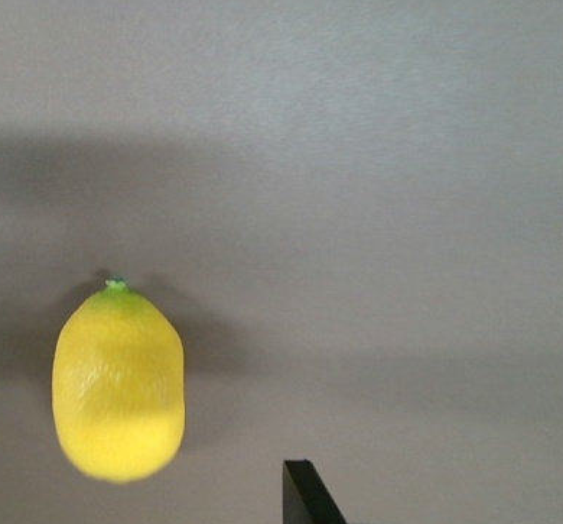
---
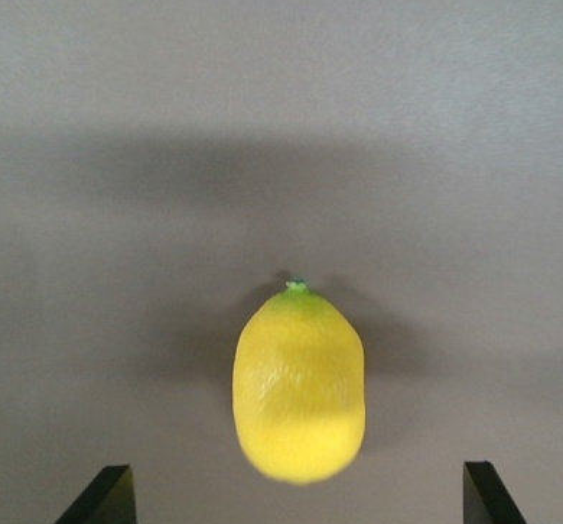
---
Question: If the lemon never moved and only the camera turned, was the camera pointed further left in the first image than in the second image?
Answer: no

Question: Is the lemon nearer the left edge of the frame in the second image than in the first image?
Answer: no

